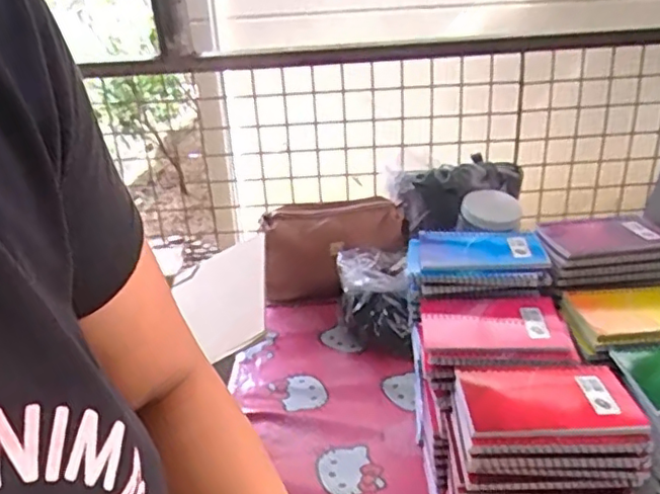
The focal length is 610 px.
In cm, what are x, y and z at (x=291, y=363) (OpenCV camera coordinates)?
(-5.8, 17.5, 91.3)

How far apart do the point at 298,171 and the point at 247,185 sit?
100mm

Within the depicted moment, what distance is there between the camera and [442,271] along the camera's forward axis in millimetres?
649

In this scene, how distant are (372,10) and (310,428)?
5.895 feet

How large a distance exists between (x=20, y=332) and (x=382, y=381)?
68.7cm

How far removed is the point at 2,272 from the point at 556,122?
1.083 meters

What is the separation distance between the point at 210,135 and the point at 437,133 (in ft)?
1.385

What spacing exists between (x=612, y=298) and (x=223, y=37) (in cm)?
196.4

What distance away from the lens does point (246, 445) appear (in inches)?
14.40

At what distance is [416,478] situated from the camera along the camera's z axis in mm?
695

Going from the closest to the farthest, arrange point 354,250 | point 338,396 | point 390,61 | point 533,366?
point 533,366 < point 338,396 < point 354,250 < point 390,61

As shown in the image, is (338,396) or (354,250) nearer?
(338,396)

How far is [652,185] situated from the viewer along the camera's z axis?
3.905ft

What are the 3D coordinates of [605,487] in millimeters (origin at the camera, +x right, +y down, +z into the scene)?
(208, 181, 460)

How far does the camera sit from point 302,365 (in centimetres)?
90.1

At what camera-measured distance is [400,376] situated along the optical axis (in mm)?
848

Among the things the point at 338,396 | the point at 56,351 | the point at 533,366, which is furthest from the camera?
the point at 338,396

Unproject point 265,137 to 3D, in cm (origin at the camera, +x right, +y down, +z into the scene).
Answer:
(-12.0, -20.6, 114.4)

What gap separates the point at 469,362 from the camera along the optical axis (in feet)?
1.822

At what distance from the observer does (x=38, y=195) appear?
23.4 centimetres

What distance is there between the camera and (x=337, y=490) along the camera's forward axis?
0.690 metres

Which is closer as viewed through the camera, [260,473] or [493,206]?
[260,473]

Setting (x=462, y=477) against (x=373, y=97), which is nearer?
(x=462, y=477)
